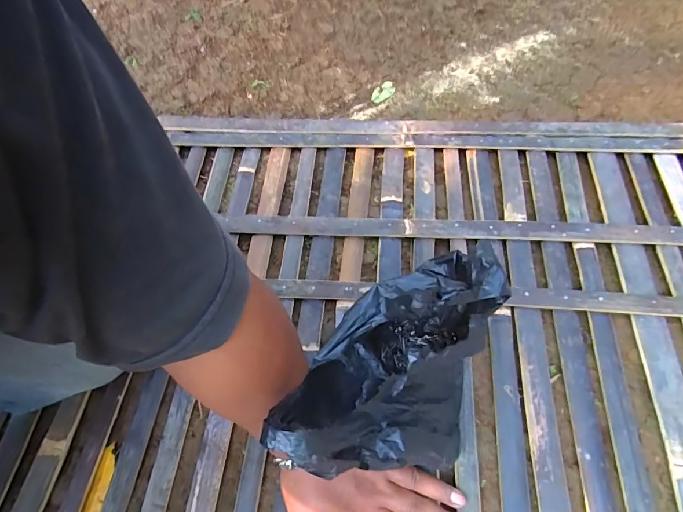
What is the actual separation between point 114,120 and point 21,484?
1.606 ft

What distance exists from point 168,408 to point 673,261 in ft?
2.062

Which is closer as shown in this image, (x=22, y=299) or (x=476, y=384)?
(x=22, y=299)

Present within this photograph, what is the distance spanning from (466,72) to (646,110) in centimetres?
29.4

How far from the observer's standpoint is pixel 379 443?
0.977ft

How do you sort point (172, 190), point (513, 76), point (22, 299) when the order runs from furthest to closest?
point (513, 76), point (172, 190), point (22, 299)

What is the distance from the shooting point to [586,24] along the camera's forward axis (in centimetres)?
75.5

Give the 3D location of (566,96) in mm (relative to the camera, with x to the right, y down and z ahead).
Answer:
(368, -261, 647)

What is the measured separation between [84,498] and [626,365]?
0.614 meters

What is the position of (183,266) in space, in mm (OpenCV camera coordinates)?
(-78, 5, 194)

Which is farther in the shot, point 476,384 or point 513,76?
point 513,76

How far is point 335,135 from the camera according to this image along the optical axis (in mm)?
614

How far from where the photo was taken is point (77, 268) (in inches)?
6.16

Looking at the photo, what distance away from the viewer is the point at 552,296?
1.545 ft

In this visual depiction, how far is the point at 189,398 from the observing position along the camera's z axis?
0.461m

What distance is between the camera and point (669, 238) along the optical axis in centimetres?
49.4

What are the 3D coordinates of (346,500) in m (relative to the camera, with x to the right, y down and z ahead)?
(0.004, 0.230, 0.371)

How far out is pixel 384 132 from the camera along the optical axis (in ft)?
1.987

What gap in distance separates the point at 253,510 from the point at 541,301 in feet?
1.288

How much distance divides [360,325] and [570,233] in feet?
1.059

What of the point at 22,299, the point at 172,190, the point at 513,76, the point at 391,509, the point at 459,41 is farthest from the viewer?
the point at 459,41

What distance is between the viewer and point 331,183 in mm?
580
